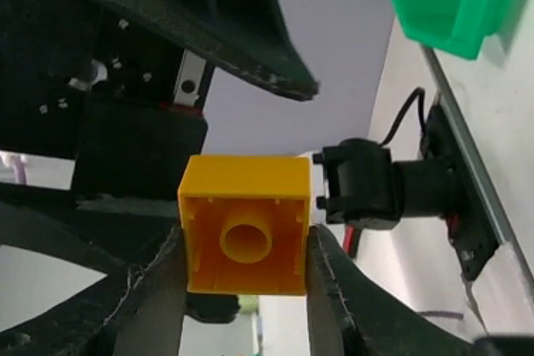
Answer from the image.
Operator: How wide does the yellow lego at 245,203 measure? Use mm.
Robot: ~31mm
